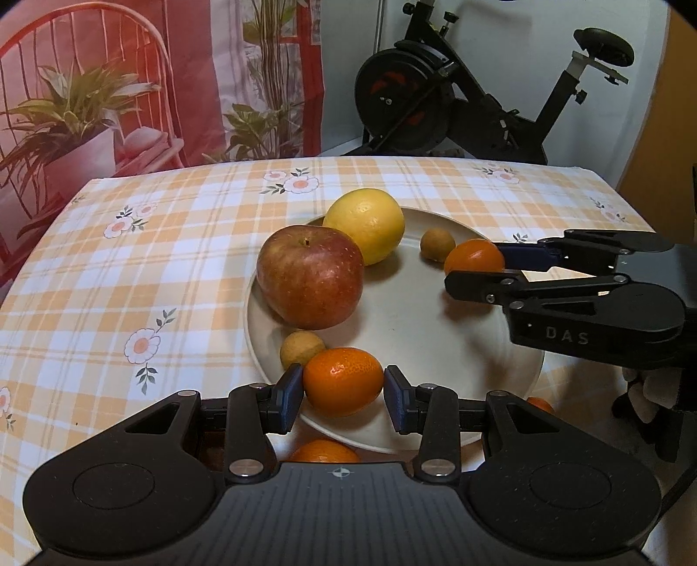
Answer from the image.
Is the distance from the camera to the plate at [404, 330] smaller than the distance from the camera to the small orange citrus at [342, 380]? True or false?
False.
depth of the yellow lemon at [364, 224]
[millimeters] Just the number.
215
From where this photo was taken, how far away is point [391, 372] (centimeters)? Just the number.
13.8
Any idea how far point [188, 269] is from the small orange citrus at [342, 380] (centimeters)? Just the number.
18.0
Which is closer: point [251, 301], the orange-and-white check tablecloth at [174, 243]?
point [251, 301]
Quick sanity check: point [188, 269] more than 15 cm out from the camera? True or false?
True.
